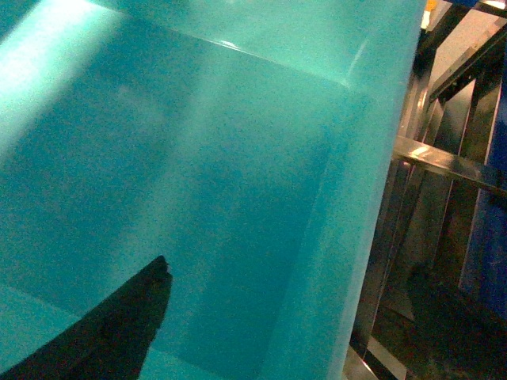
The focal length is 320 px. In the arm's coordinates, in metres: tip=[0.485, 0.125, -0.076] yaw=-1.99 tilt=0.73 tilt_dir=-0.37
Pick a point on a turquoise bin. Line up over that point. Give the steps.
Turquoise bin: at (214, 136)
Going straight down, the gripper lands at: (281, 263)
Offset right in the picture ≈ -0.043 m
Offset up in the picture ≈ 0.080 m
Picture right, in the arm's axes = (cos(yaw), sin(yaw)) = (cos(-1.99), sin(-1.99)) = (-0.407, -0.913)
Picture up, in the arm's axes = (-sin(yaw), cos(yaw)) = (0.913, -0.407)
Move = offset right × picture right + offset up × picture up = -0.043 × (-0.407, -0.913) + 0.080 × (0.913, -0.407) = (0.091, 0.007) m
Goal = tip + move = (0.485, 0.125) + (0.091, 0.007) = (0.576, 0.132) m
Length of the move = √(0.091² + 0.007²) = 0.091 m
Lined up to begin with (within 0.02 m)? 0.091 ≥ 0.02, so no
